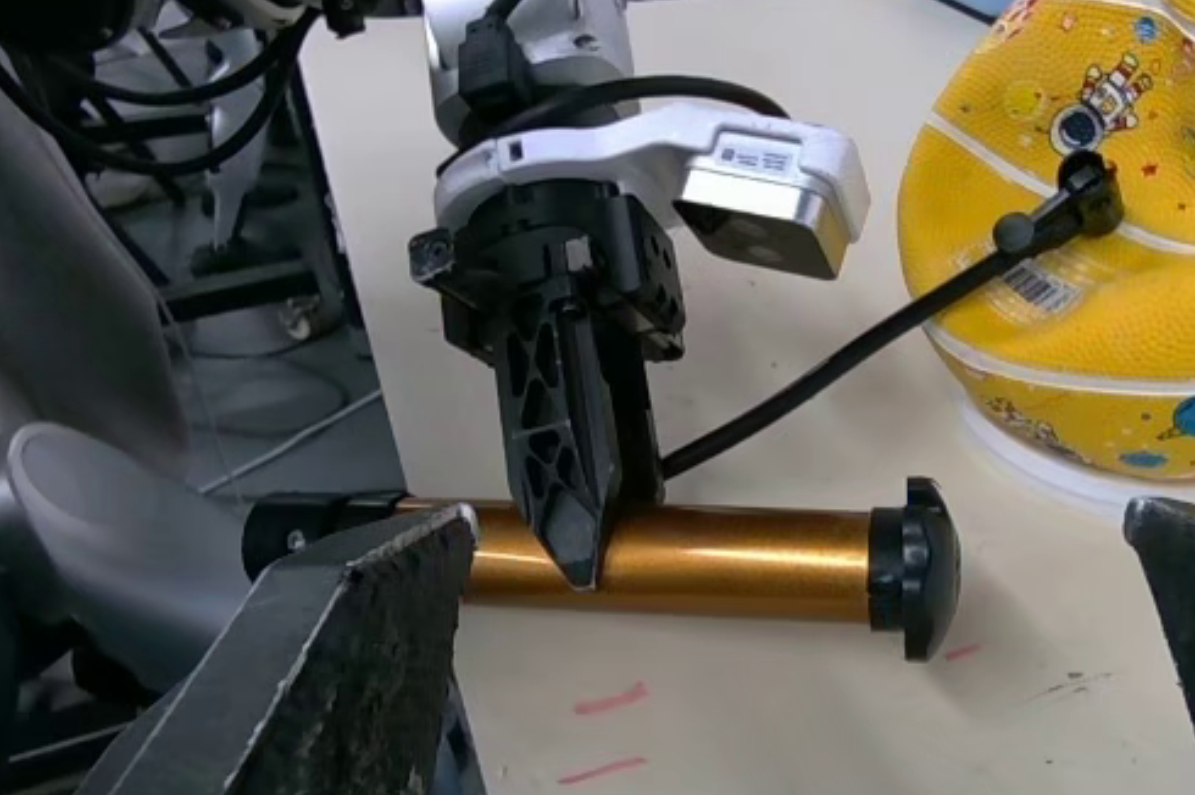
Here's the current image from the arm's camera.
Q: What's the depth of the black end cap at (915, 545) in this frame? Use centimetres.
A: About 22.8 cm from the camera.
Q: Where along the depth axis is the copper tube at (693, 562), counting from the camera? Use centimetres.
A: 23.5 cm from the camera.
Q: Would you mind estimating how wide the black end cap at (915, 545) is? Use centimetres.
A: Best guess: 2.3 cm.
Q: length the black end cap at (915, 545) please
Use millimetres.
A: Somewhere around 46 mm.
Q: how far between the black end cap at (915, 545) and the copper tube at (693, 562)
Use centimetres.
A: 5.4 cm or so.
